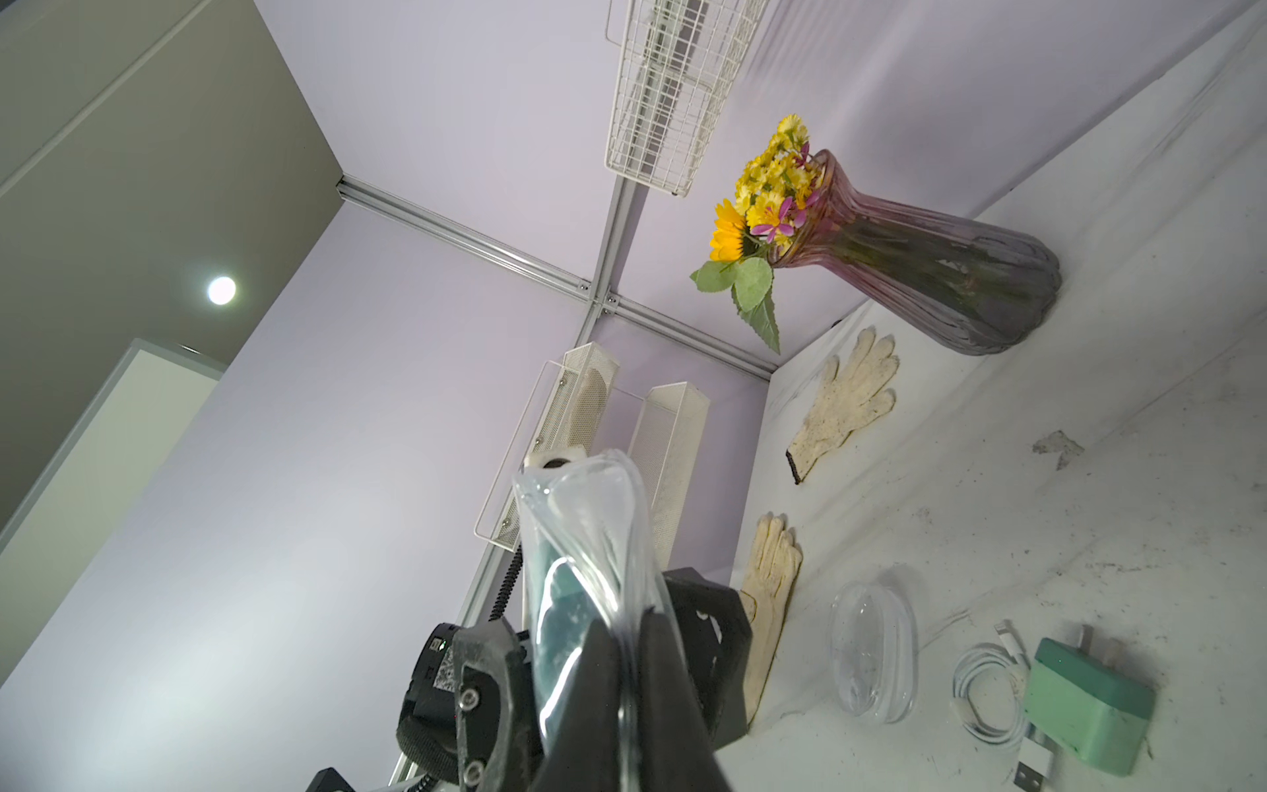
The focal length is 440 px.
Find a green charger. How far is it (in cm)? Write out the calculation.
Position in the image: (1089, 707)
Edge pixels: (1068, 750), (1102, 663)
Size in pixels = sqrt((1102 - 1068)^2 + (750 - 663)^2) = 93 px
True size ≈ 4.7 cm
Depth = focal length * true size / size in pixels = 440 * 4.7 / 93 = 22.2 cm
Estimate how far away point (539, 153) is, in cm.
66.9
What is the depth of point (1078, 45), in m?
0.37
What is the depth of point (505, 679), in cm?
13.1
